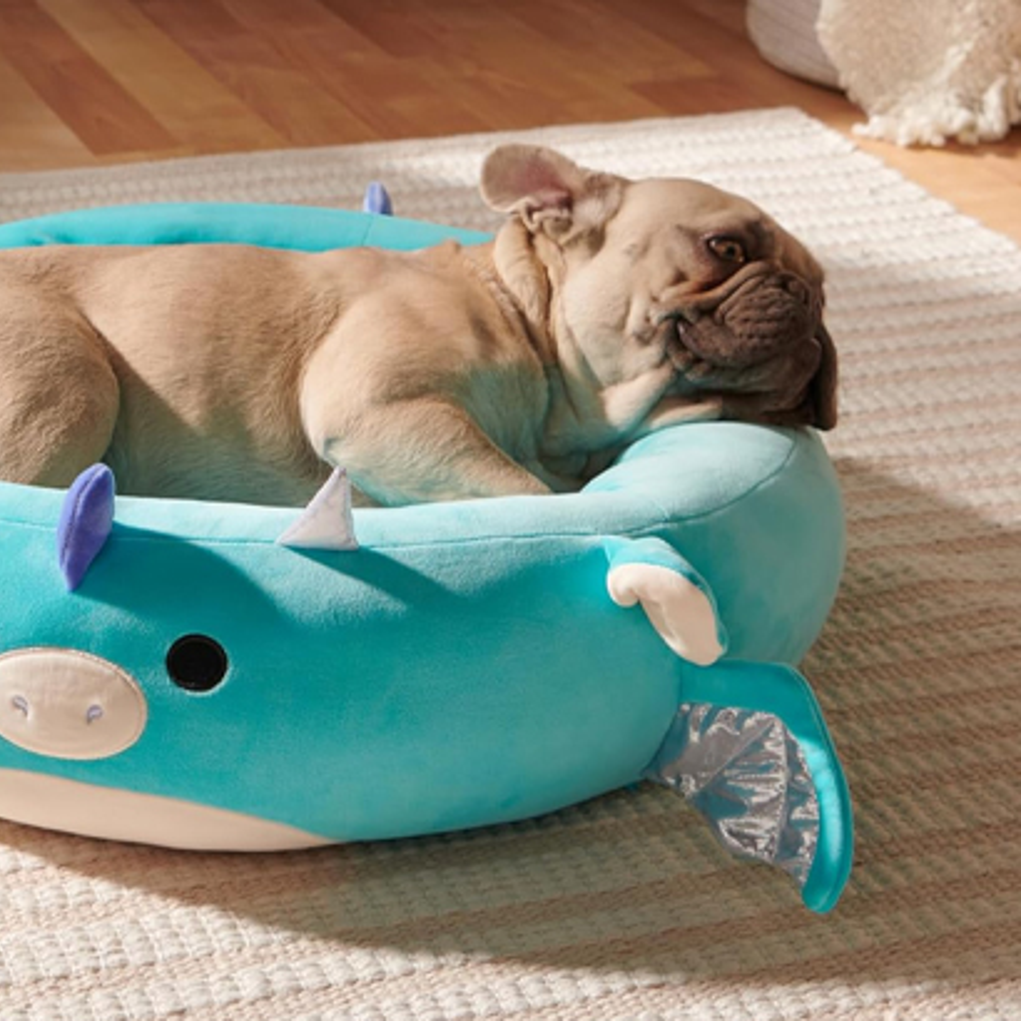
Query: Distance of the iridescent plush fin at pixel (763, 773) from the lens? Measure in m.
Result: 1.45 m
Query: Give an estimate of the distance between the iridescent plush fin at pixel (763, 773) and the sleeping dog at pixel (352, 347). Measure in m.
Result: 0.33 m
